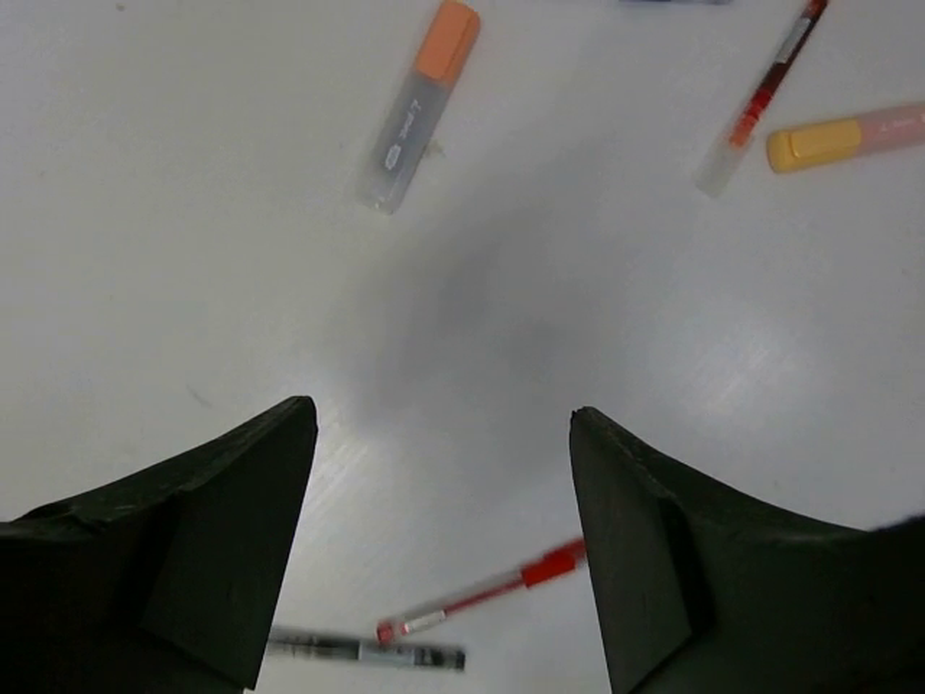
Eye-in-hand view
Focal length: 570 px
(1) What is the distance that the fingertips are from the red pen at (567, 557) in centimetres? Answer in JSON.
Solution: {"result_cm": 19.8}
(2) Is the gap between the fingertips and the marker at (801, 148) smaller than 20 cm? Answer in JSON.
Solution: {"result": false}
